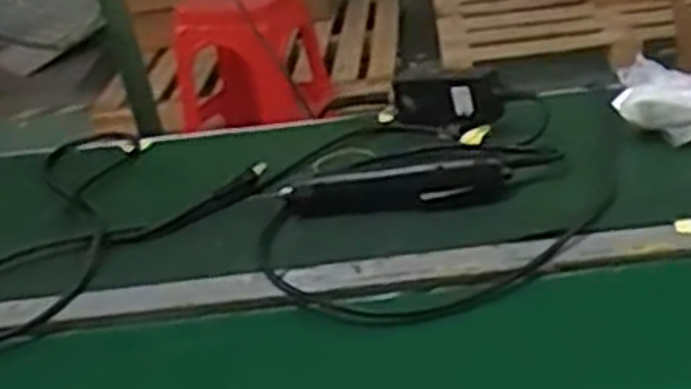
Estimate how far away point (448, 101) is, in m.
0.977
